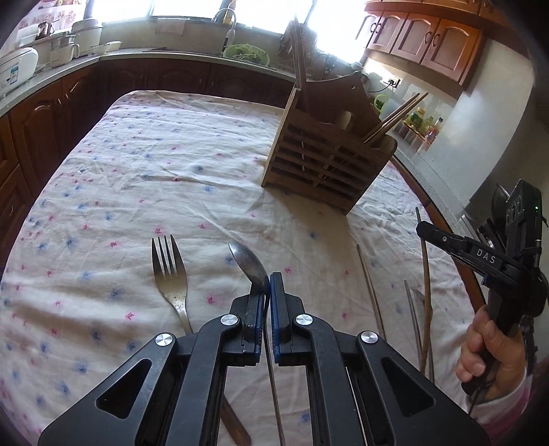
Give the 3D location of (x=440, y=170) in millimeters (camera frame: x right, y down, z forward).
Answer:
(801, -249, 691)

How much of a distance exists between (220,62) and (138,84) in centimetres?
48.1

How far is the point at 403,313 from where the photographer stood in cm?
21.4

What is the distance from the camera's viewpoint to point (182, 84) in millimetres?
912

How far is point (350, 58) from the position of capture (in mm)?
1356

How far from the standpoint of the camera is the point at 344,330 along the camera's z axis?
0.591 feet

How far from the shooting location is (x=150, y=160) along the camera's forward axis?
0.248m

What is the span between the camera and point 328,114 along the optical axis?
0.251 meters

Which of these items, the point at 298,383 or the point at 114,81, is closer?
the point at 298,383

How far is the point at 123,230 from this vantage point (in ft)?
0.566

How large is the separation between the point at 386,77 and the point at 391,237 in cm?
169.2

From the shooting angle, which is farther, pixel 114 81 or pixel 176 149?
pixel 114 81

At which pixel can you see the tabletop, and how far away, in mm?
(144, 165), 237 mm

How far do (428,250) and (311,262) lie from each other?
0.303 metres

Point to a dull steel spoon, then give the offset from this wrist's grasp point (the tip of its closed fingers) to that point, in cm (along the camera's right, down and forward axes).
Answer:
(249, 262), offset (-0.7, -1.7, -3.2)

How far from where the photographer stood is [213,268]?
0.183m

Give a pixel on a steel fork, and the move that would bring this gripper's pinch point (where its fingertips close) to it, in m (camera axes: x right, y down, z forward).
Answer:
(170,278), offset (-0.078, 0.010, 0.031)

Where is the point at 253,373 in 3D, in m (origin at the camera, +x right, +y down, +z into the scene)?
(-0.008, 0.114, 0.133)

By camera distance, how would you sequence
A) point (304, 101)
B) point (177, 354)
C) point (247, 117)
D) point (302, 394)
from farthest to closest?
point (247, 117), point (304, 101), point (302, 394), point (177, 354)

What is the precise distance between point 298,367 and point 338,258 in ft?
0.449
